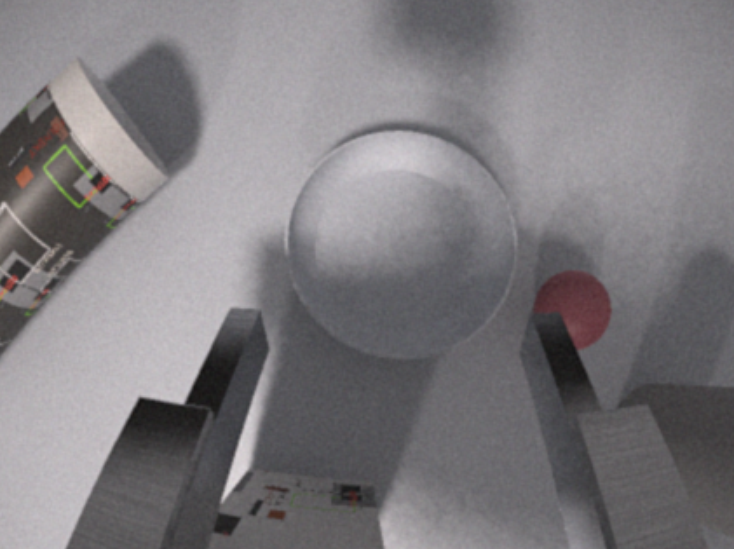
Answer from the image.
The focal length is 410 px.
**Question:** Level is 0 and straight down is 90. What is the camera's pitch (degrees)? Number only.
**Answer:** 81

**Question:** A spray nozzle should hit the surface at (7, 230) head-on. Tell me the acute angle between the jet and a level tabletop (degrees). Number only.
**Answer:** 49

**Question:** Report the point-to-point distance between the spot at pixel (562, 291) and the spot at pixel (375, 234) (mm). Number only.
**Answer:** 81

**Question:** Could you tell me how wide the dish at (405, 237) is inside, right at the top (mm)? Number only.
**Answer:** 90

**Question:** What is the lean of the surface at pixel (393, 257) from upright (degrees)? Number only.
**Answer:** 90

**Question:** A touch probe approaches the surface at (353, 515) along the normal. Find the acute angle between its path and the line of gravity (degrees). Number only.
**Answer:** 90

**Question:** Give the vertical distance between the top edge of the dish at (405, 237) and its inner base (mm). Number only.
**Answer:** 18

